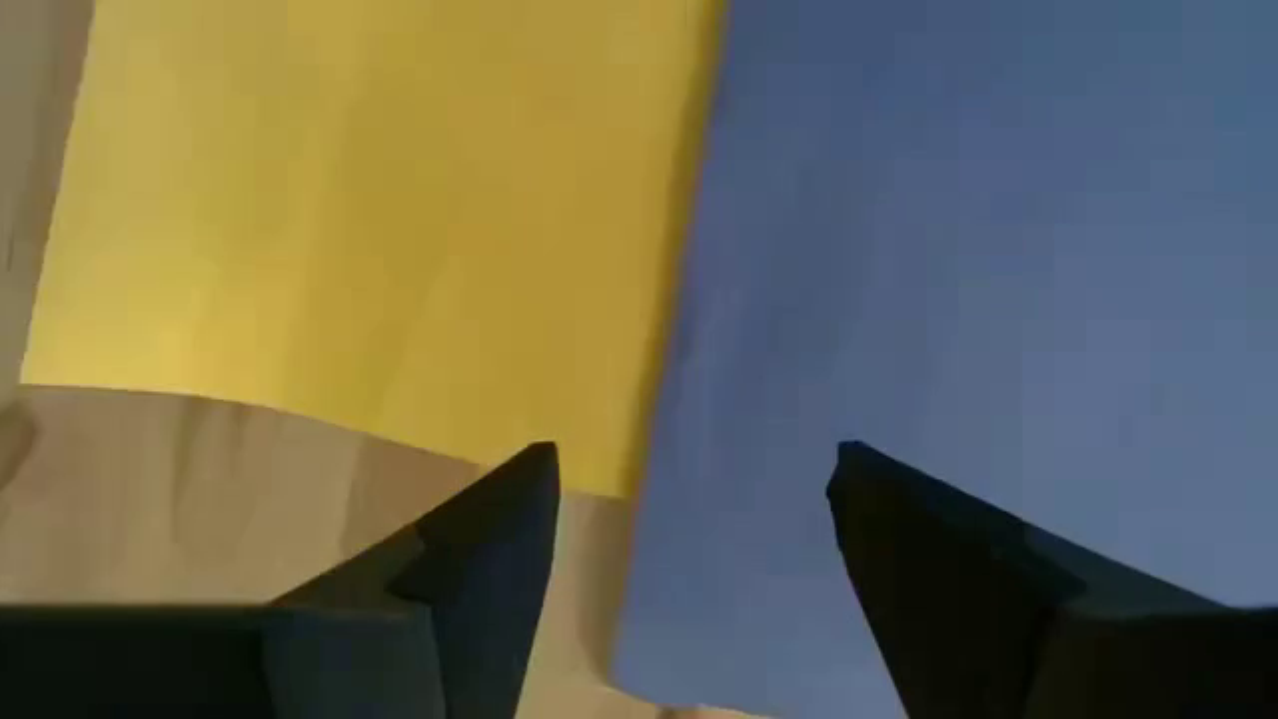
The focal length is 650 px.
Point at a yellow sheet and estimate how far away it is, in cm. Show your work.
Pixel: (370, 216)
Edges: (73, 134), (675, 251)
Span in pixels = √((675 - 73)² + (251 - 134)²) = 613 px
Physical span ≈ 13.7 cm
Distance from the camera = focal length × physical span / span in pixels = 650 × 13.7 / 613 = 14.5 cm
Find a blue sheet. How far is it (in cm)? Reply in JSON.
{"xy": [979, 298], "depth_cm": 14.7}
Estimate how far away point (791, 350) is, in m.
0.15
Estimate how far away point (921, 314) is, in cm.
14.8
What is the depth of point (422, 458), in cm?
15.4
